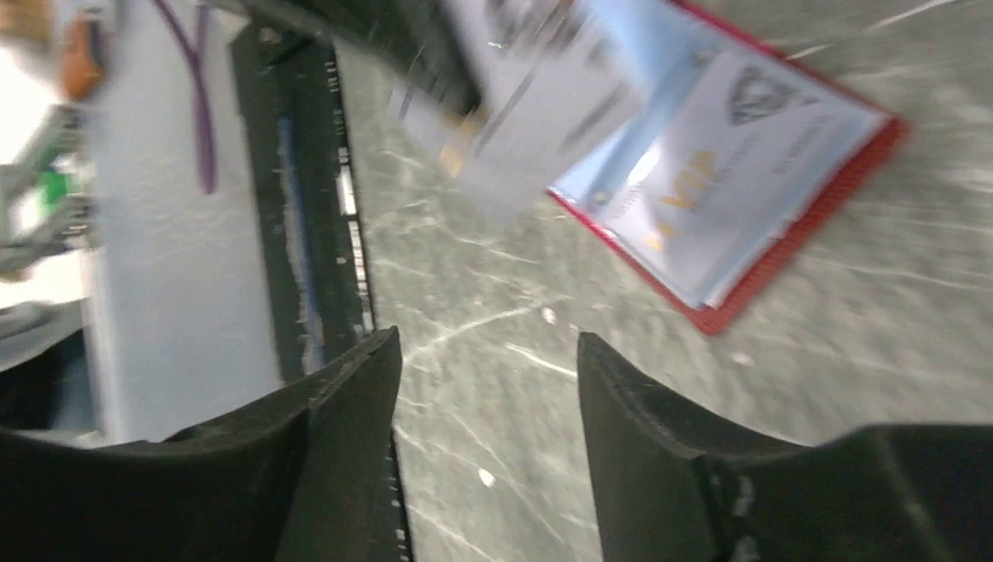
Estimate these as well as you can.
> If you push the white credit card at (721, 180) sideways from its right side, as seen from the camera, does it move away from the gripper or toward the gripper?
toward the gripper
> If you stood in front of the camera, facing it, which way, left or right, would you turn your head to look straight at the white credit card at (721, 180)?
left
